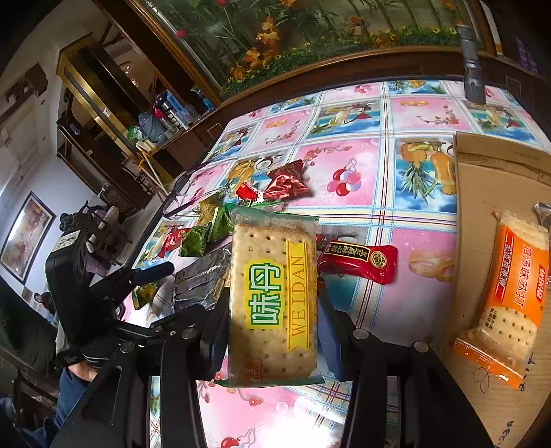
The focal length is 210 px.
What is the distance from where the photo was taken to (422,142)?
7.66 inches

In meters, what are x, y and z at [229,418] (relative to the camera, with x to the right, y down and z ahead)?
(-0.036, 0.155, 0.130)

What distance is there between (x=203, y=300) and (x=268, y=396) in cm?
11.5

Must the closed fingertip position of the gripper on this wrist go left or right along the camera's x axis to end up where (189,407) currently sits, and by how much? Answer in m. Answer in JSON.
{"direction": "left", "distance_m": 0.024}

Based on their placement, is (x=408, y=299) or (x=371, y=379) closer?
(x=371, y=379)

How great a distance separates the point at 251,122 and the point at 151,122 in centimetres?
148.8

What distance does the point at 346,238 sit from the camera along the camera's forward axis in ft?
0.60

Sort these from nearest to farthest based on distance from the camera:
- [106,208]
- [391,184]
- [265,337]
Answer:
[265,337]
[391,184]
[106,208]

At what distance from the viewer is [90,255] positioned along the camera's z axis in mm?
2228

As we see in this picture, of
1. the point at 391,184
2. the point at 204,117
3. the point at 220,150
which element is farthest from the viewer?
the point at 204,117

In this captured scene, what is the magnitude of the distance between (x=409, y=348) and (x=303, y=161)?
26.8cm

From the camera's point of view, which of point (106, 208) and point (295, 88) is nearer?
point (295, 88)

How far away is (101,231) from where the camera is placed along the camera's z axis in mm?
2327

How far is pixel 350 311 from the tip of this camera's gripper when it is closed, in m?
0.06

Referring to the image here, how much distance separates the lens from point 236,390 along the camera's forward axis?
146mm

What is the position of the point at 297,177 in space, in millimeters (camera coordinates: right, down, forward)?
(28, -69, 234)

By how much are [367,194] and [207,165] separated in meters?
0.39

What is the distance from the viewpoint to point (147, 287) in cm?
27.7

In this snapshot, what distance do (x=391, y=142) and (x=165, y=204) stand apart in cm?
48.8

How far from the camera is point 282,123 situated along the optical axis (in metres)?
0.40

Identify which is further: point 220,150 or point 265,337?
point 220,150

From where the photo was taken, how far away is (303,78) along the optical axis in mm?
908

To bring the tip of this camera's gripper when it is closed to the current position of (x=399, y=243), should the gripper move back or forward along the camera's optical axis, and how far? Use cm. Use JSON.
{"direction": "forward", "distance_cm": 2.4}

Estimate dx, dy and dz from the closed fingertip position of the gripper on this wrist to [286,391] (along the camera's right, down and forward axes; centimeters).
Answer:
(1.0, 7.9, 0.0)

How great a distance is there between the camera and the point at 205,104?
1.25 metres

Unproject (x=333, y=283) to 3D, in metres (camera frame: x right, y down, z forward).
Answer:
(0.050, 0.037, 0.165)

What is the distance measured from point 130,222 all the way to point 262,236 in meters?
4.02
